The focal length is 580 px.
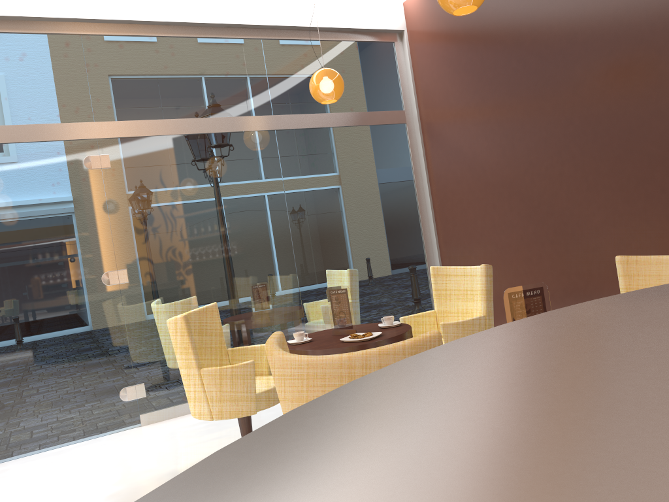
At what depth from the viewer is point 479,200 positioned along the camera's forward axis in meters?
5.67

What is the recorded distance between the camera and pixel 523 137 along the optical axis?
5.03 m

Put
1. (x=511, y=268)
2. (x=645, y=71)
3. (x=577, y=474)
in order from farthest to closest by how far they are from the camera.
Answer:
1. (x=511, y=268)
2. (x=645, y=71)
3. (x=577, y=474)

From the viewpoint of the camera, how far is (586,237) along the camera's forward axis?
4.56 m

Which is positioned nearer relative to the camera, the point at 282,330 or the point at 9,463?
the point at 9,463

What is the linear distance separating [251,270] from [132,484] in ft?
7.58

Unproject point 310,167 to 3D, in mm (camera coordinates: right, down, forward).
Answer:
(-240, -838, 5830)

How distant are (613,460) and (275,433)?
0.35 m

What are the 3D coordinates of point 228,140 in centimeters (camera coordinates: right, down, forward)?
(-100, -104, 547)

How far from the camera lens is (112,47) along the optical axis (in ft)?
16.6

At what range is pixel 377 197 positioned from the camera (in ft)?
20.2

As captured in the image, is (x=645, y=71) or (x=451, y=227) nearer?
(x=645, y=71)

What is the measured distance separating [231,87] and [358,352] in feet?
14.5

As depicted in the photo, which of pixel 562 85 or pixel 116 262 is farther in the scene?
pixel 116 262

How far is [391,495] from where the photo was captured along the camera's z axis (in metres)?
0.45

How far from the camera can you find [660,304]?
1067mm

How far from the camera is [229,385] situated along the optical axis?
11.4ft

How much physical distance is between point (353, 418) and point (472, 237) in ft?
17.6

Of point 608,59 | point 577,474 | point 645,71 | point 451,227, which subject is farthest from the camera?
point 451,227

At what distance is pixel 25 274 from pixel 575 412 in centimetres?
492

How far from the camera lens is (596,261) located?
4501mm

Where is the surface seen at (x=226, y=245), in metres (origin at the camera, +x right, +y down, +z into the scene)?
(-1.01, -0.05, 5.41)

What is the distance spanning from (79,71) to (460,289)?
366 cm
